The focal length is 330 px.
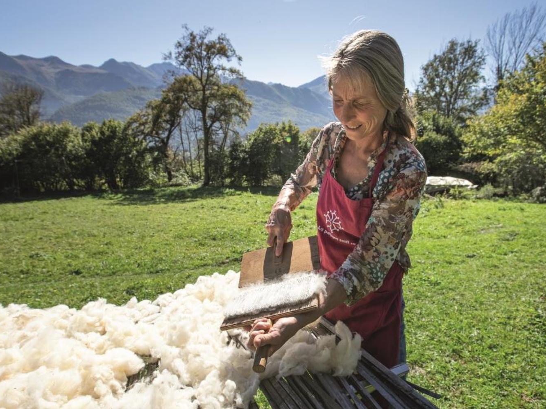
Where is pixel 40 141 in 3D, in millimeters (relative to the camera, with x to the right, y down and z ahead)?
(-15036, -4070, 21051)

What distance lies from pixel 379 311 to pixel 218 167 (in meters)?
24.6

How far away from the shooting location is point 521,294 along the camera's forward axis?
18.6 feet

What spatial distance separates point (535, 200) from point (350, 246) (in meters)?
17.6

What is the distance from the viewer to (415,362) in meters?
4.00

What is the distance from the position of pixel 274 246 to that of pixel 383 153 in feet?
2.77

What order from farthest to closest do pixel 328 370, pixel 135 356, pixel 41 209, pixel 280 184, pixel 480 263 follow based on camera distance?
1. pixel 280 184
2. pixel 41 209
3. pixel 480 263
4. pixel 135 356
5. pixel 328 370

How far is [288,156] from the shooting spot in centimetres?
2622

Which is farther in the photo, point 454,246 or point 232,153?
point 232,153

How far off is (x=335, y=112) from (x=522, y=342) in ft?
15.2

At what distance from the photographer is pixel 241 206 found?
581 inches

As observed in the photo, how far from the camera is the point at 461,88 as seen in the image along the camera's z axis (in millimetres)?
36887

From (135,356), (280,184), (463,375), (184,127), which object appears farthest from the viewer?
(184,127)

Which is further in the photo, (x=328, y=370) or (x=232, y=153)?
(x=232, y=153)

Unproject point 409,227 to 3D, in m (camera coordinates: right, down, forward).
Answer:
(0.67, 0.11, 1.64)

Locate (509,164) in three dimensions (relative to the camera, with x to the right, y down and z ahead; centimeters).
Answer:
(1265, -216, 1792)

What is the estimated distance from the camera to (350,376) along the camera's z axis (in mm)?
1604

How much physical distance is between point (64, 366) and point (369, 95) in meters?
2.27

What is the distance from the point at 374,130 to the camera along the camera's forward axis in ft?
5.40

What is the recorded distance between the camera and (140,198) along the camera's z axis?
61.9 ft

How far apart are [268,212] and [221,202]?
352 cm

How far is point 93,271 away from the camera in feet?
23.0

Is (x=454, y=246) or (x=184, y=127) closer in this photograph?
(x=454, y=246)
